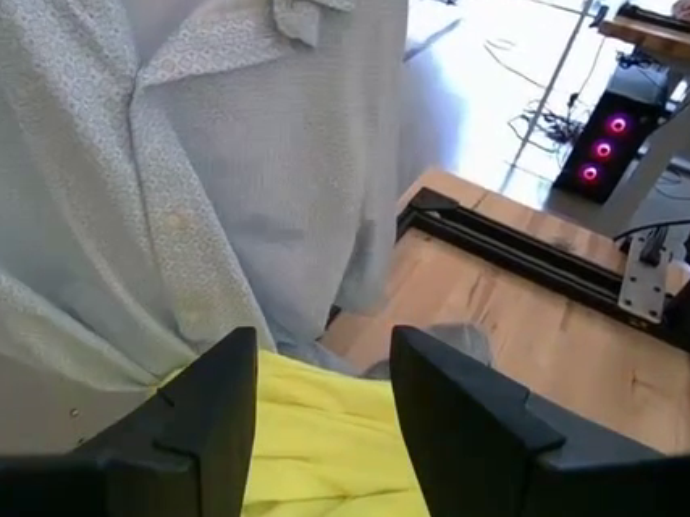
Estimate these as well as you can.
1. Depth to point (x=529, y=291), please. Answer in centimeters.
Estimated at 72.6 centimeters.
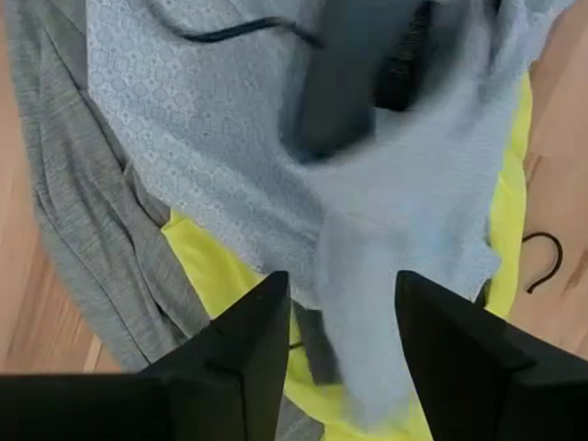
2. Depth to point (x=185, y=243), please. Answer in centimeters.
Estimated at 29.4 centimeters.
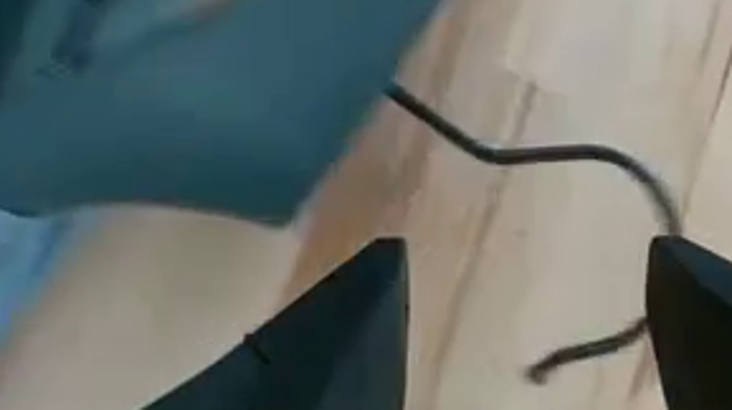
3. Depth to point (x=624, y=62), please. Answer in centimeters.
Estimated at 29.4 centimeters.
